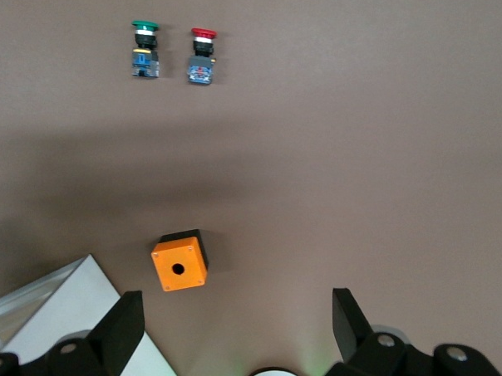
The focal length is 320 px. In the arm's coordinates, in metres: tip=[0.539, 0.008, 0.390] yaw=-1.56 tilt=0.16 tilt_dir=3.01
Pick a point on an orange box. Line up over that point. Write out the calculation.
Orange box: pixel (180, 263)
Going straight down, the gripper lands at: (255, 149)
Gap right in the picture: about -0.127 m
Gap up in the picture: about -0.180 m
Picture right, in the arm's axes = (cos(yaw), sin(yaw)) = (cos(-1.56), sin(-1.56)) = (0.011, -1.000)
Picture up, in the arm's axes = (-sin(yaw), cos(yaw)) = (1.000, 0.011)
Move = gap right * picture right + gap up * picture up = -0.127 * (0.011, -1.000) + (-0.180) * (1.000, 0.011) = (-0.181, 0.125) m
Target = tip + move = (0.539, 0.008) + (-0.181, 0.125) = (0.358, 0.133) m
Length of the move = sqrt((-0.181)^2 + 0.125^2) = 0.220 m
Lined up before moving (within 0.02 m)? 0.220 >= 0.02, so no
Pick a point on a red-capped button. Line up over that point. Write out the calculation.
Red-capped button: pixel (203, 54)
Going straight down, the gripper lands at: (255, 149)
Gap right in the picture: about -0.076 m
Gap up in the picture: about 0.152 m
Picture right, in the arm's axes = (cos(yaw), sin(yaw)) = (cos(-1.56), sin(-1.56)) = (0.011, -1.000)
Picture up, in the arm's axes = (-sin(yaw), cos(yaw)) = (1.000, 0.011)
Move = gap right * picture right + gap up * picture up = -0.076 * (0.011, -1.000) + 0.152 * (1.000, 0.011) = (0.151, 0.078) m
Target = tip + move = (0.539, 0.008) + (0.151, 0.078) = (0.690, 0.086) m
Length of the move = sqrt(0.151^2 + 0.078^2) = 0.170 m
Lined up before moving (within 0.02 m)? 0.170 >= 0.02, so no
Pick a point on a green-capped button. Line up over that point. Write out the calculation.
Green-capped button: pixel (145, 49)
Going straight down, the gripper lands at: (255, 149)
Gap right in the picture: about -0.158 m
Gap up in the picture: about 0.159 m
Picture right, in the arm's axes = (cos(yaw), sin(yaw)) = (cos(-1.56), sin(-1.56)) = (0.011, -1.000)
Picture up, in the arm's axes = (-sin(yaw), cos(yaw)) = (1.000, 0.011)
Move = gap right * picture right + gap up * picture up = -0.158 * (0.011, -1.000) + 0.159 * (1.000, 0.011) = (0.157, 0.160) m
Target = tip + move = (0.539, 0.008) + (0.157, 0.160) = (0.696, 0.168) m
Length of the move = sqrt(0.157^2 + 0.160^2) = 0.224 m
Lined up before moving (within 0.02 m)? 0.224 >= 0.02, so no
